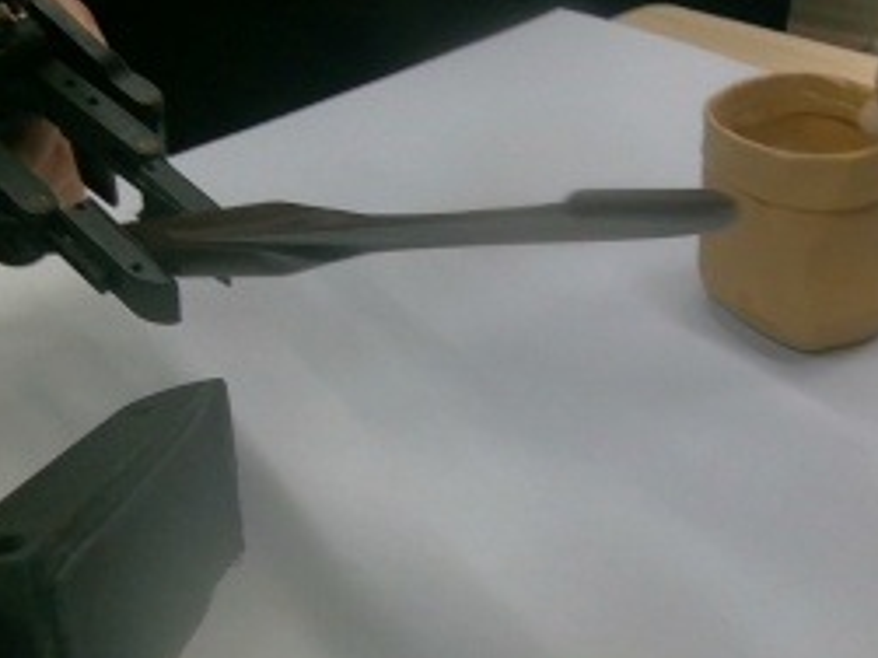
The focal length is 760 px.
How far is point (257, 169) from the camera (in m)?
0.487
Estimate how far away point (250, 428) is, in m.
0.299
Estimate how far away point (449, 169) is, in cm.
44.4
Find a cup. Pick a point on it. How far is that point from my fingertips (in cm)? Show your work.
Where the fingertips would meet: at (569, 403), depth ≈ 11.2 cm
Cup: at (816, 218), depth ≈ 24.9 cm
Ahead = object depth - fingertip depth = 24.9 - 11.2 = 13.7 cm
Right of the fingertips ≈ 9.2 cm
Down from the fingertips ≈ -5.3 cm
Total distance = √(ahead² + right² + down²) = √(13.7² + 9.2² + (-5.3)²) = 17.3 cm
